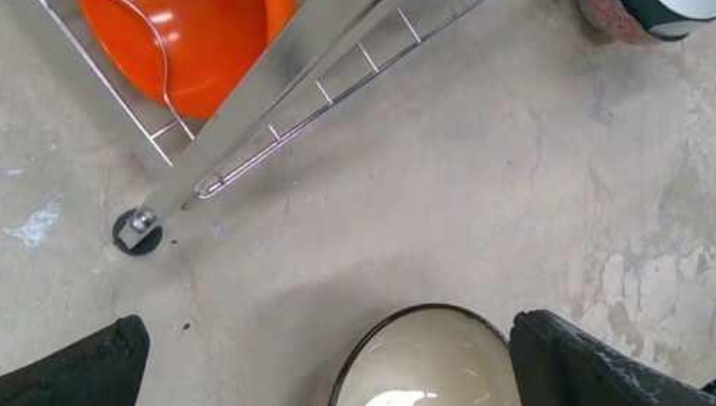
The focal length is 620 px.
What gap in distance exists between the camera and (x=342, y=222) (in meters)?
0.378

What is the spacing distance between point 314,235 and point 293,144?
2.19 inches

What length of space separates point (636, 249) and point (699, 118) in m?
0.174

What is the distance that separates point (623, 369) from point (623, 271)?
0.424 meters

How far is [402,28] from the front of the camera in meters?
0.431

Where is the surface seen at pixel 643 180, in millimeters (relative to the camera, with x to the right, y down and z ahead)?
(245, -19, 525)

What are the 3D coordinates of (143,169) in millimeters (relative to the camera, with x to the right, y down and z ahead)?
(-113, -18, 328)

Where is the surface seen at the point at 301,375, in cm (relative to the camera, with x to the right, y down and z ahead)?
(-3.1, 9.7, 34.6)

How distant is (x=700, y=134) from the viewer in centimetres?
58.0

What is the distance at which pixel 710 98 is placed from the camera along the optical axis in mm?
601

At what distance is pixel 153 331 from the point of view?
12.34 inches

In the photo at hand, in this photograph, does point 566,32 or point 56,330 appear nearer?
point 56,330

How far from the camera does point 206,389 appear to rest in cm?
32.0

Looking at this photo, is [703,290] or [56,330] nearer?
[56,330]

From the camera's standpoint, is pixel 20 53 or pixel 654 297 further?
pixel 654 297

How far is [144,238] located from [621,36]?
0.399 m

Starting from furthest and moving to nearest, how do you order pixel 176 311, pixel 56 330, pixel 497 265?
pixel 497 265 → pixel 176 311 → pixel 56 330

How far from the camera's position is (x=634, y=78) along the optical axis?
21.53 inches

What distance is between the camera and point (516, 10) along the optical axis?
0.490 meters

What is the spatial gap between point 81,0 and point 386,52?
0.662 feet

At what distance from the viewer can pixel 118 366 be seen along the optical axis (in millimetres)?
132

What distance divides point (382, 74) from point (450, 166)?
7.8 cm

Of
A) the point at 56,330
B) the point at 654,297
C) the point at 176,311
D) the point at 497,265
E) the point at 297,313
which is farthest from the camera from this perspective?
the point at 654,297
